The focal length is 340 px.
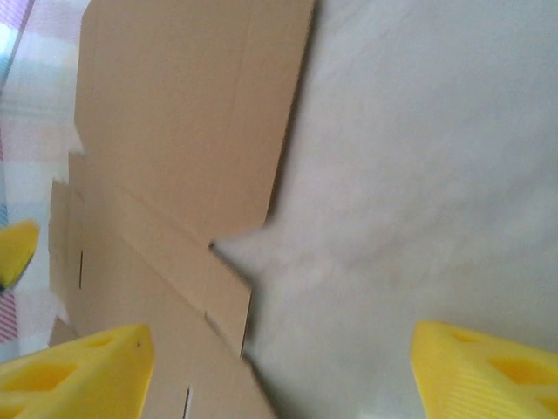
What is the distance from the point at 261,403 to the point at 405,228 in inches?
4.30

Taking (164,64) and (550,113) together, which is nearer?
(550,113)

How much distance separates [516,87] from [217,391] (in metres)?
0.184

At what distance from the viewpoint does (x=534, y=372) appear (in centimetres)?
6.9

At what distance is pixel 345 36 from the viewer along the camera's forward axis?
12.0 cm

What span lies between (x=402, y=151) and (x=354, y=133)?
0.062 feet

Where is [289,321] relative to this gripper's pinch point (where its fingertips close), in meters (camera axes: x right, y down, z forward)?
(0.005, 0.011, 0.051)

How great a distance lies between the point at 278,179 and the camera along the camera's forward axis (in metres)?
0.145

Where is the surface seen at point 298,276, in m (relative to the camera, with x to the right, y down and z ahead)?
(0.010, 0.027, 0.139)

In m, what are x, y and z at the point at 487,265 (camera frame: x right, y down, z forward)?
(0.058, 0.015, 0.092)

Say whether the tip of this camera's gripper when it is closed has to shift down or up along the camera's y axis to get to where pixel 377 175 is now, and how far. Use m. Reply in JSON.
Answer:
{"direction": "up", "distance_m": 0.047}

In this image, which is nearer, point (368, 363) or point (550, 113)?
point (550, 113)

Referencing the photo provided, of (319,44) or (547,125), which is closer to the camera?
(547,125)

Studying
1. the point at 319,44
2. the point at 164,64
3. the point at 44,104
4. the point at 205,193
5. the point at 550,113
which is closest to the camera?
the point at 550,113

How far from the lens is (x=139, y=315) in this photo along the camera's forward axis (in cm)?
24.6

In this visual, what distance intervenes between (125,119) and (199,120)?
9.6 centimetres

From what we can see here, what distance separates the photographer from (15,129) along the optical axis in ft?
1.768

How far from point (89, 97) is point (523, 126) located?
321 millimetres

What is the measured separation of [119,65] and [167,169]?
0.352 feet

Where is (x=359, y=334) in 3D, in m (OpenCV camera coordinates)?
(0.030, 0.044, 0.121)

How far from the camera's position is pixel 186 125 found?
0.193 metres

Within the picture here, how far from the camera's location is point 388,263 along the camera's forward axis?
0.368ft

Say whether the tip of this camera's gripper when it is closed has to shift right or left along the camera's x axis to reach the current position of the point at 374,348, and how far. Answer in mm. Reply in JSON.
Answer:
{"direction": "right", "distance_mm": 33}

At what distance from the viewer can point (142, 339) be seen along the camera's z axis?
8.9cm

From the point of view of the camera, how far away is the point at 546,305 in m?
0.084

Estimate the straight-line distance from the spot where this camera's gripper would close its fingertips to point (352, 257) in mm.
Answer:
43

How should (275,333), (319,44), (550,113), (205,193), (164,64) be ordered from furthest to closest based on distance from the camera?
(164,64)
(205,193)
(275,333)
(319,44)
(550,113)
